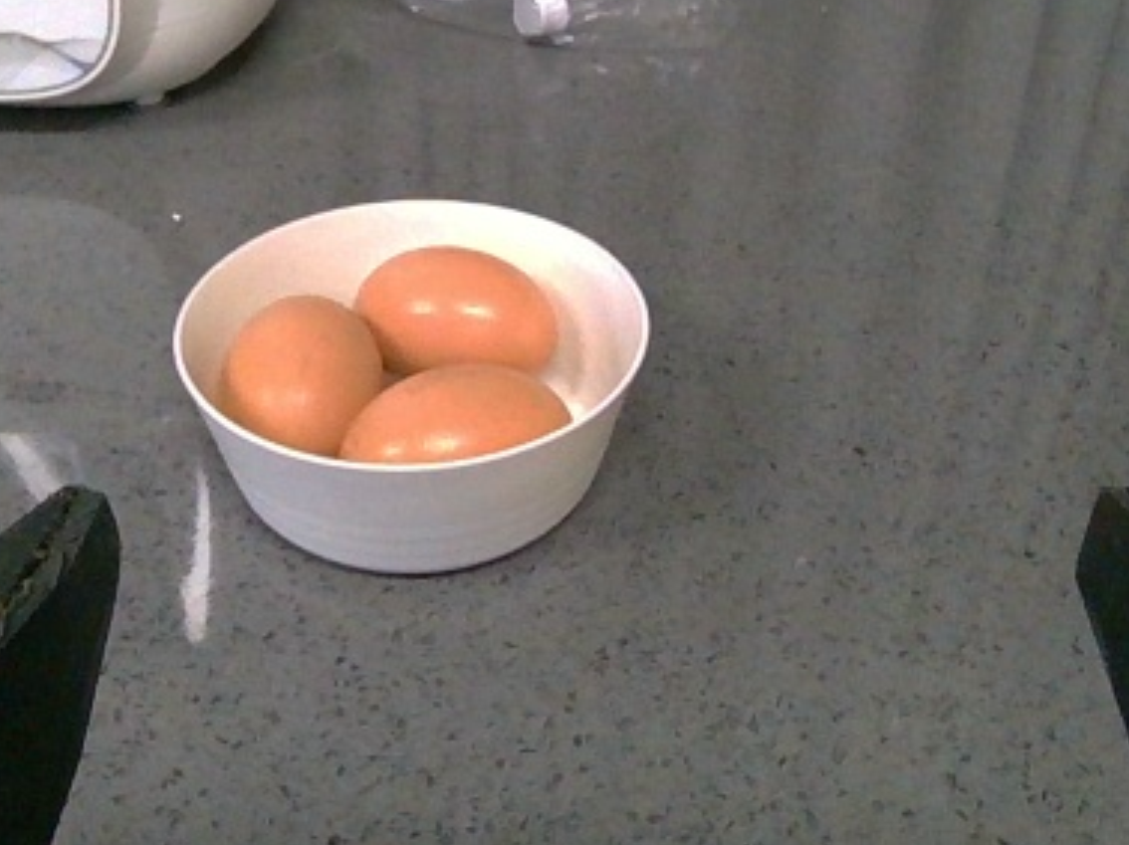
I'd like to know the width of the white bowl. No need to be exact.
The width of the white bowl is 11 cm.
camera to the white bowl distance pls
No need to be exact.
The depth at the white bowl is 27 cm.
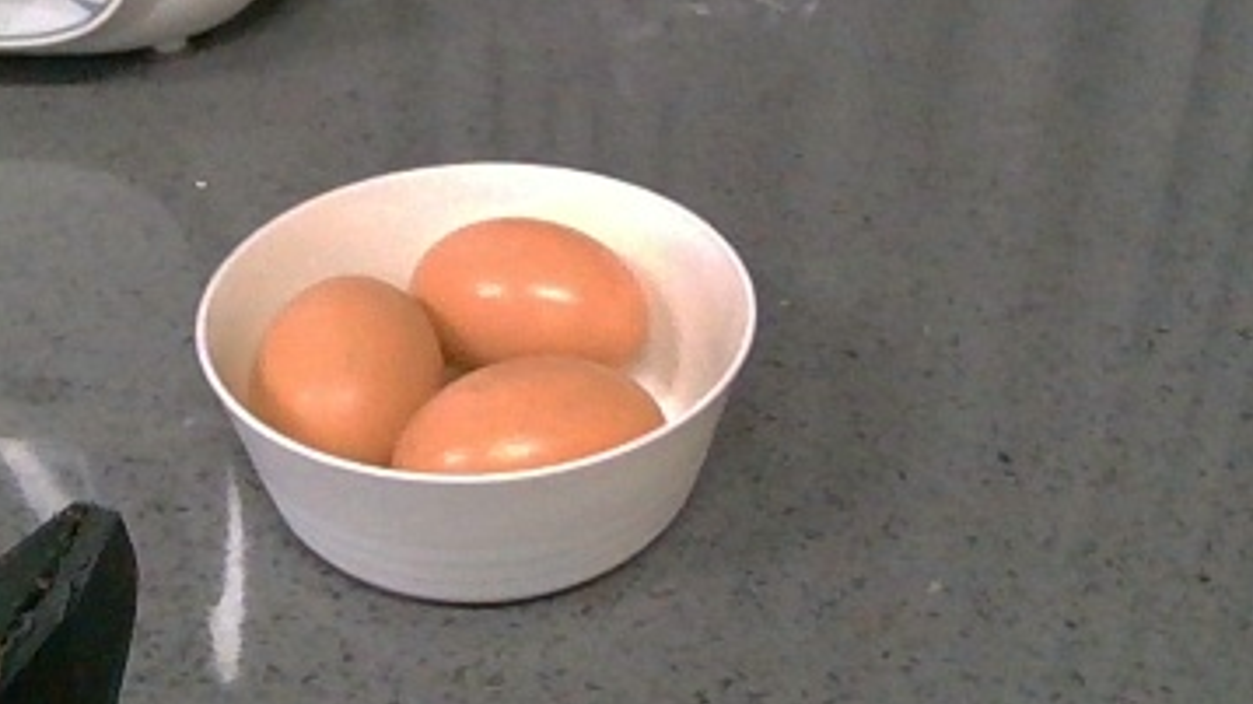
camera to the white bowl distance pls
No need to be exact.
The depth at the white bowl is 27 cm.
